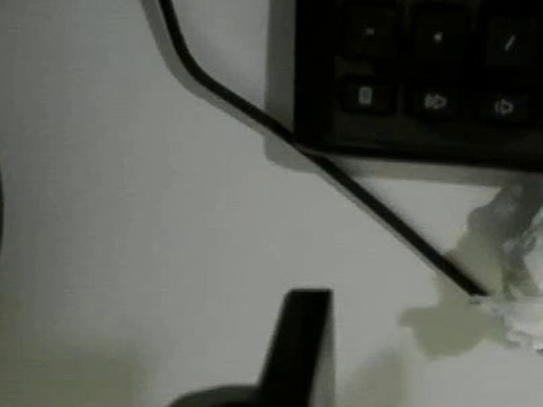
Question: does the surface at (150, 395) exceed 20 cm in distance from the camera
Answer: Yes.

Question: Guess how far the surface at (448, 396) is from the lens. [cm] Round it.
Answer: 33

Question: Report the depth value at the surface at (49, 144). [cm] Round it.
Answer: 33

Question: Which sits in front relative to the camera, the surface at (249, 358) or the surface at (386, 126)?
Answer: surface at (386, 126)

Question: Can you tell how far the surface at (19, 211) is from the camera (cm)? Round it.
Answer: 34

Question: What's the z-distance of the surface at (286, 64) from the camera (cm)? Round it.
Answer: 30

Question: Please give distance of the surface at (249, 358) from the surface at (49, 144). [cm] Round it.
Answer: 10

